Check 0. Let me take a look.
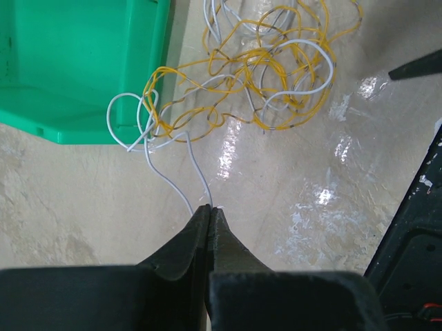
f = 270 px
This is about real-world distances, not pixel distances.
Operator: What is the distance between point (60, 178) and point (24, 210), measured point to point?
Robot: about 82 millimetres
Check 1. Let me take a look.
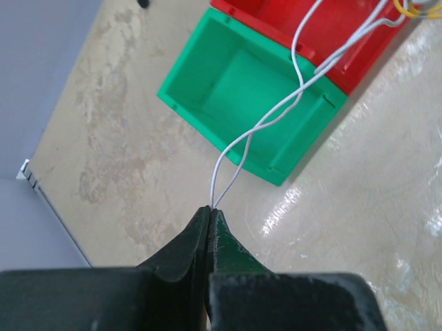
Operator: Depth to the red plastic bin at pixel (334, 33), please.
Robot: about 307 millimetres
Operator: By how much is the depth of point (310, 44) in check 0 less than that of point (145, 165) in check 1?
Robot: 242 millimetres
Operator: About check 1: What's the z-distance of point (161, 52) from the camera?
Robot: about 433 millimetres
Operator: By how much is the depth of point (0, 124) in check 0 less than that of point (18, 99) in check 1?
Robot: 249 millimetres
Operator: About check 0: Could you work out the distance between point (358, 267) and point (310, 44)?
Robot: about 194 millimetres
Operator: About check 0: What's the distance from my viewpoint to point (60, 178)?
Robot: about 299 millimetres
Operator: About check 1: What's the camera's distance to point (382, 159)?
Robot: about 284 millimetres
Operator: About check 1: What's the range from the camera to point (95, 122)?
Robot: about 502 millimetres
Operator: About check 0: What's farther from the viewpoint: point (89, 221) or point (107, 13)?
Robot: point (89, 221)
